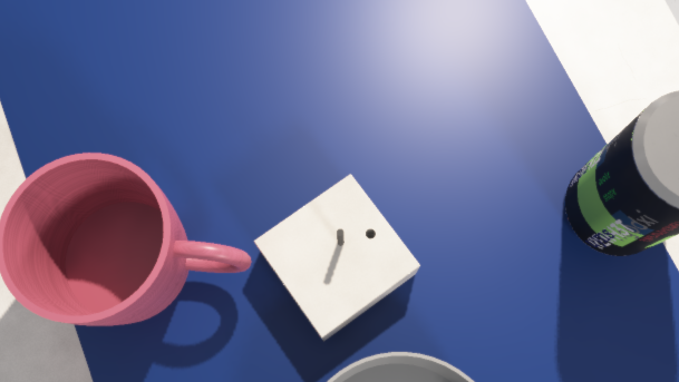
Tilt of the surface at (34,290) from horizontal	87 degrees
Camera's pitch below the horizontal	74 degrees
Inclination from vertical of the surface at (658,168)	88 degrees
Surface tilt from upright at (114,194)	7 degrees
